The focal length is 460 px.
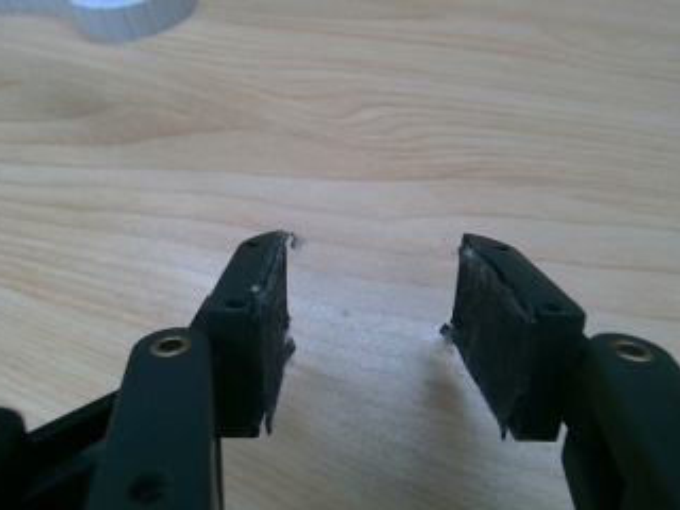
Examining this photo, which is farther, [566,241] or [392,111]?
[392,111]

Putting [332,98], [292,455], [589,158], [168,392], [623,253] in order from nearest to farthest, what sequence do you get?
[168,392] → [292,455] → [623,253] → [589,158] → [332,98]

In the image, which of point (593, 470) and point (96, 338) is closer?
point (593, 470)

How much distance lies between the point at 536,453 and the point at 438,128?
11.3 centimetres

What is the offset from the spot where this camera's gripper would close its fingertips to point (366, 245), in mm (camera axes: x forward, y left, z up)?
(30, -1, 9)

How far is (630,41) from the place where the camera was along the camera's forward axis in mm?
197

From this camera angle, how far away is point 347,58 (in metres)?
0.196

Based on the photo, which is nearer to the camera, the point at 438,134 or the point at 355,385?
the point at 355,385

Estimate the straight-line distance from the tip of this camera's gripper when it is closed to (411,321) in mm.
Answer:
23

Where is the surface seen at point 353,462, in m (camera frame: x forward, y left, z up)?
(0.109, -0.003, -0.049)

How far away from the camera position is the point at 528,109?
0.175m

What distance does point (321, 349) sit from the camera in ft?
0.409

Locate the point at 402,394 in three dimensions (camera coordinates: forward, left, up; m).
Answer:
(0.117, -0.016, -0.035)

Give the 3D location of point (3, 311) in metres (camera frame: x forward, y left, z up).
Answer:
(0.134, 0.099, -0.017)

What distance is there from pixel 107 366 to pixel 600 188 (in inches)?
6.32

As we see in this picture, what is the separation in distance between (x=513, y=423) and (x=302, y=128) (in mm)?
128

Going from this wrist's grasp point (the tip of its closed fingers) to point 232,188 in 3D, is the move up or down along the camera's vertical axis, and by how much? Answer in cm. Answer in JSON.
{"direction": "up", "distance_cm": 2.9}

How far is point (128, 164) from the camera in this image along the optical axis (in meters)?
0.165

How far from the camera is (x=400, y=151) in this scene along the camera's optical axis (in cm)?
16.5

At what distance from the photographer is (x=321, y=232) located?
146mm

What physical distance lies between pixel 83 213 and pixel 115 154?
2.8 cm

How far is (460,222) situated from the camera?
0.482ft

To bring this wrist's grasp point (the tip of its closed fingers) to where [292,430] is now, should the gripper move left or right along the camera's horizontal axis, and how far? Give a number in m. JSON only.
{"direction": "left", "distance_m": 0.019}

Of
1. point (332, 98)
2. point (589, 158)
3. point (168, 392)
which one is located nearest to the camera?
point (168, 392)

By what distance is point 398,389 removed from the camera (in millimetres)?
118

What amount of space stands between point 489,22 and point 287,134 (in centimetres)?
11.2

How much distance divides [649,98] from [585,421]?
0.159 meters
